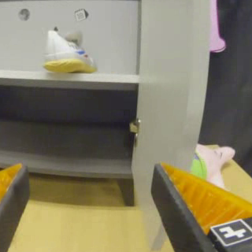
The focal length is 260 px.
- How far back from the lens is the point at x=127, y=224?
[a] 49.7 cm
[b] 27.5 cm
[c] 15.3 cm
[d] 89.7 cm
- a
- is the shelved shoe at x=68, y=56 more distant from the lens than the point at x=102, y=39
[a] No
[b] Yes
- a
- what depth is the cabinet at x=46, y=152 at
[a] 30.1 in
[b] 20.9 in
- b
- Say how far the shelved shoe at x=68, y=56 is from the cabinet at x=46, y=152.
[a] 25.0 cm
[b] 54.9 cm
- a
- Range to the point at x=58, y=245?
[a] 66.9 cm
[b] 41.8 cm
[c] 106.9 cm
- b
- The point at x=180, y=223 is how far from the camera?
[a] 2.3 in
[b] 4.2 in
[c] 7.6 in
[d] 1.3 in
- b
